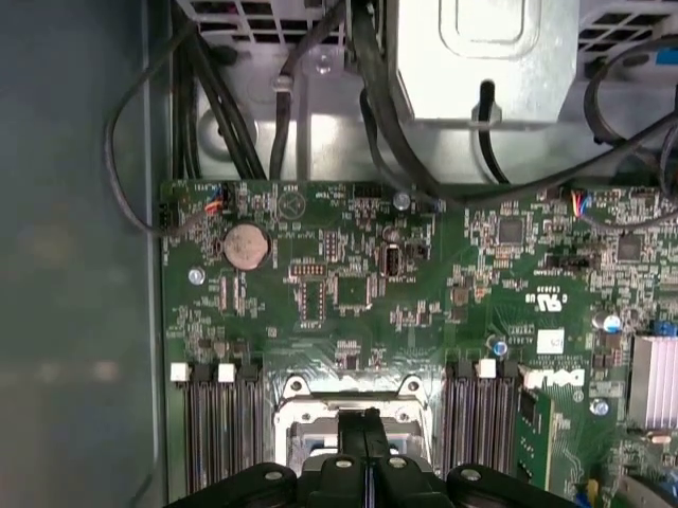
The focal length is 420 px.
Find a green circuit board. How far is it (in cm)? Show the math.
Pixel: (368, 291)
Opposite edges: (164, 332), (631, 350)
Size in the image = √((631 - 164)² + (350 - 332)²) = 467 px
Real size ≈ 22.5 cm
Depth = focal length · real size / size in the image = 420 · 22.5 / 467 = 20.2 cm
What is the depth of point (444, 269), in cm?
19.7
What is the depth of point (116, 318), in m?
0.158
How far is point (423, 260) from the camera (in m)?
0.197
